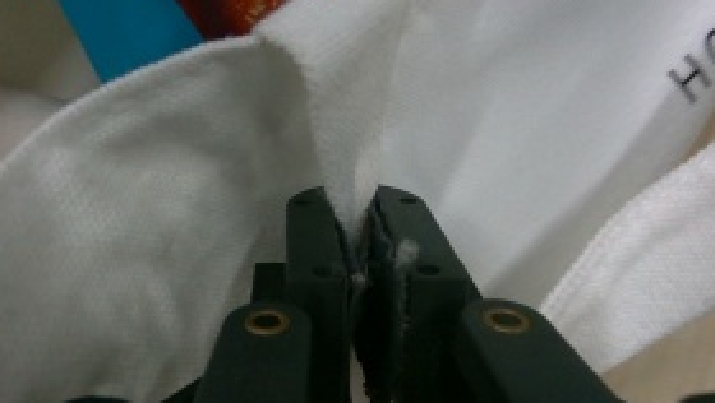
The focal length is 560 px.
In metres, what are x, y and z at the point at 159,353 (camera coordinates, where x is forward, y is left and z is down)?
(0.094, 0.035, 0.027)

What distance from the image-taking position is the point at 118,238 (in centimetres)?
8.7

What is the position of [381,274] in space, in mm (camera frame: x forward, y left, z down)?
(85, -3, 11)

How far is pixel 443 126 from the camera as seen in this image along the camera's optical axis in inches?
4.61

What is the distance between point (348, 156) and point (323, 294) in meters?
0.028

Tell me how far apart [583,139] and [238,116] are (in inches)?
3.00

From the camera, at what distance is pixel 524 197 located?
11.9cm

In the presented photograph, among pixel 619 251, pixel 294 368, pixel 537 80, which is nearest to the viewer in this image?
pixel 294 368

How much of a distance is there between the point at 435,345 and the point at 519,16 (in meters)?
0.079

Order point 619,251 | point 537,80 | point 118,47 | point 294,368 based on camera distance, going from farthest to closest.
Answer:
point 537,80
point 619,251
point 118,47
point 294,368

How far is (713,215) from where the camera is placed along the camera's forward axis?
4.23 inches

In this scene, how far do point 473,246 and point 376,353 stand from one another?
0.123ft

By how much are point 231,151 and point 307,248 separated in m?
0.024

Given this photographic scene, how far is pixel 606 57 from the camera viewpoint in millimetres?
131

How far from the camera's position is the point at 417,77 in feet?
0.367

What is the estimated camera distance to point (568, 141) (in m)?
0.124

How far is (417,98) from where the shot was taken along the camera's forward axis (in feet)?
0.369

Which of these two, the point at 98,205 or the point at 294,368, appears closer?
the point at 294,368

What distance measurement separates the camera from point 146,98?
0.084 meters

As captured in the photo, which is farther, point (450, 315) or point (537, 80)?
point (537, 80)

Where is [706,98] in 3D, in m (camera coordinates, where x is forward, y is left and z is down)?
(0.139, -0.083, -0.025)

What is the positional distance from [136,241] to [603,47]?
110mm

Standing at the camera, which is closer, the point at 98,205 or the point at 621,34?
the point at 98,205
